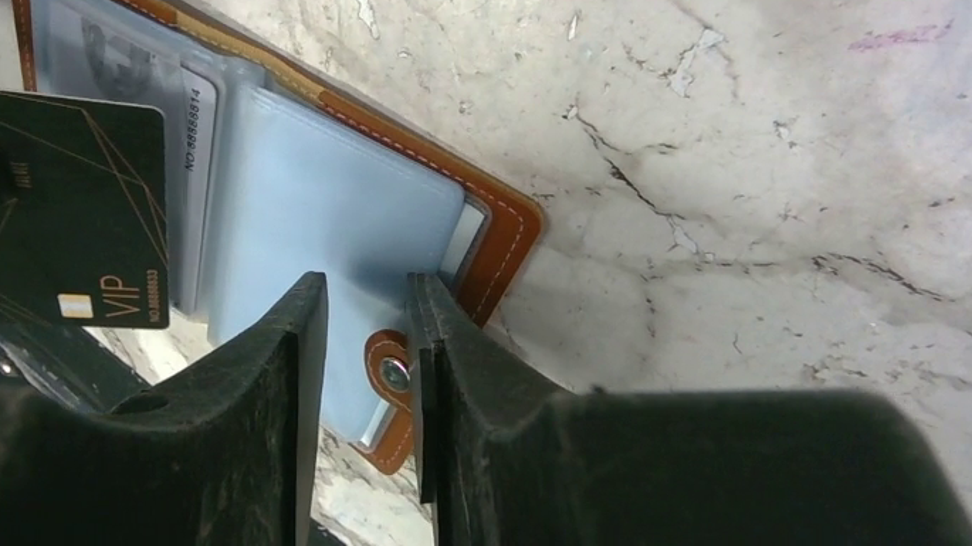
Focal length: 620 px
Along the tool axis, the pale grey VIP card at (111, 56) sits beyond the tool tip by 5.1 cm.
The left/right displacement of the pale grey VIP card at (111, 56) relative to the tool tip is 6.6 cm to the left.
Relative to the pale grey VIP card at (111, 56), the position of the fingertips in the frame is lower.
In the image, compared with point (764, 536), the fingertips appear higher.
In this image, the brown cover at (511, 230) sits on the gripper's right.
